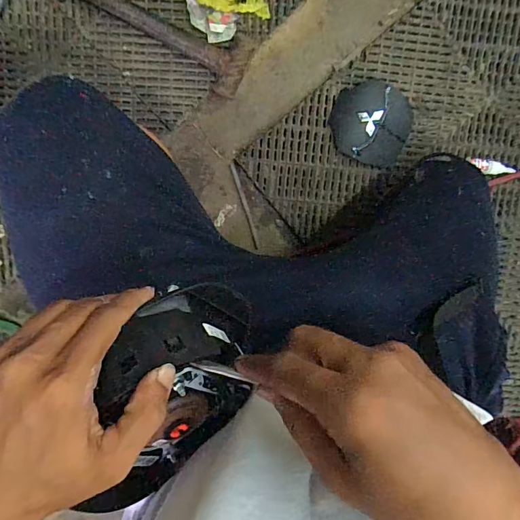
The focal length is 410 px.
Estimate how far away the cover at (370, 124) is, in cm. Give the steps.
Edges: (372, 79), (372, 167)
True size ~ 14.9 cm
Apparent size = 167 - 79 = 88 px
Distance from the camera = focal length * true size / apparent size = 410 * 14.9 / 88 = 69.4 cm
